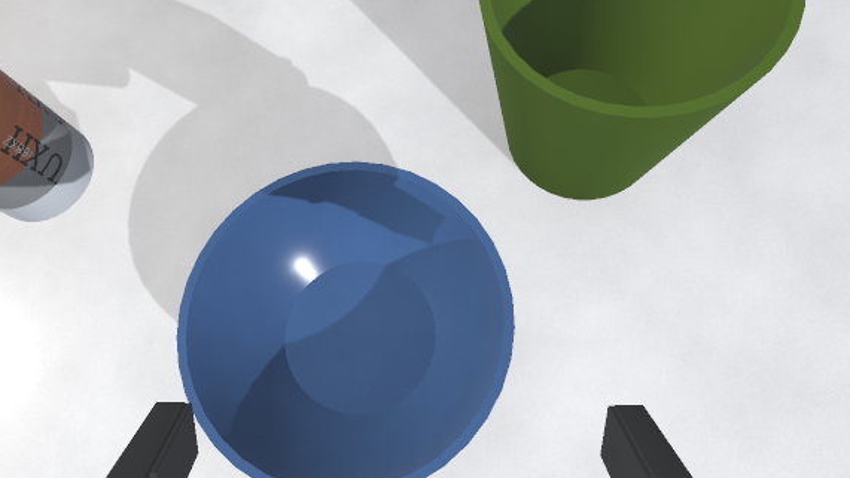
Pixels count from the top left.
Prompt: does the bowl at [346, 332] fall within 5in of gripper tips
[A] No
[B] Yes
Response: B

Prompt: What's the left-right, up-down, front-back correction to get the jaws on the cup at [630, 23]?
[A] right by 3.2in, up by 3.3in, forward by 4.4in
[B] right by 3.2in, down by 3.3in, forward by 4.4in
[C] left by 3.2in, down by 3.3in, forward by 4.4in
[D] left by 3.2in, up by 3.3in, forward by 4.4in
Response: A

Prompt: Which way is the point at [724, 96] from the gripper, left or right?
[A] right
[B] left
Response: A

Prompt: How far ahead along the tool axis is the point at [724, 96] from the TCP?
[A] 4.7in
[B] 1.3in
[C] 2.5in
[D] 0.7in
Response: B

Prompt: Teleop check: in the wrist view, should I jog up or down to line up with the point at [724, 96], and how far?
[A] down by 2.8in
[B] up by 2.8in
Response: B

